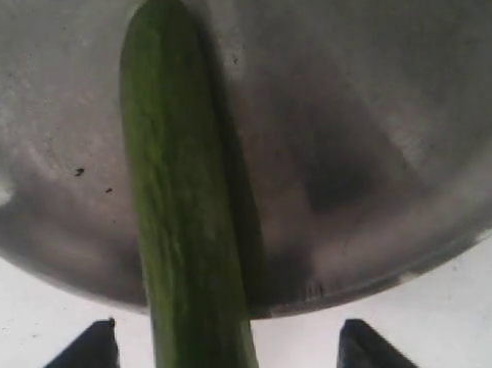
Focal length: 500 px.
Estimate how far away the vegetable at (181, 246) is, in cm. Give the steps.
True size ≈ 3.1 cm
Opposite edges: (140, 254), (235, 238)
Size in pixels = √((235 - 140)² + (254 - 238)²) = 96 px
Distance = focal length × true size / size in pixels = 500 × 3.1 / 96 = 16.1 cm
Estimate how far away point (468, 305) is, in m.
0.163
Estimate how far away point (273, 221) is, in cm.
17.4
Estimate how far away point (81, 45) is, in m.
0.186
